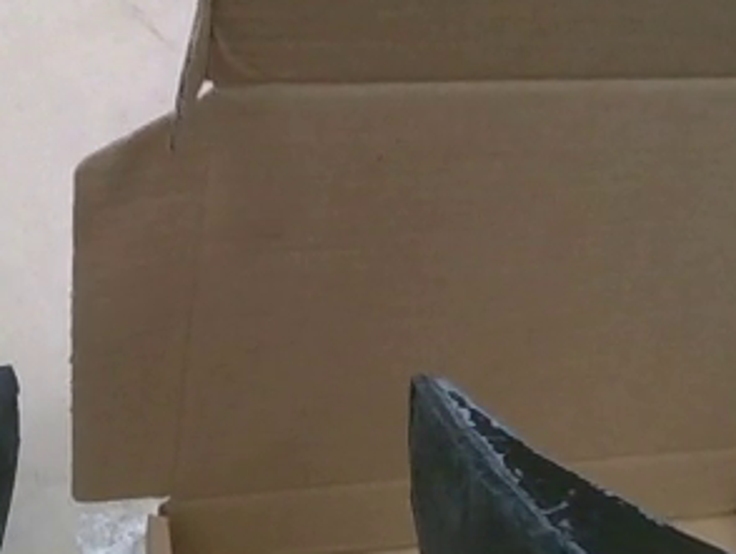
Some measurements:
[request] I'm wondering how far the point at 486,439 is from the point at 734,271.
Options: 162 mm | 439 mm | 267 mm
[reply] 162 mm
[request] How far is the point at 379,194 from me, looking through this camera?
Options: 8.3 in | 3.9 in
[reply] 8.3 in
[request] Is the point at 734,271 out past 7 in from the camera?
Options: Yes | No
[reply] Yes
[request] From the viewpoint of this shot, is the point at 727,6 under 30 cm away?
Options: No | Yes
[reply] Yes
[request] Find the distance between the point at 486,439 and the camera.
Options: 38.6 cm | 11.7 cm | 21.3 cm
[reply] 11.7 cm
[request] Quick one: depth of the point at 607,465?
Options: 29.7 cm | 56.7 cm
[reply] 29.7 cm
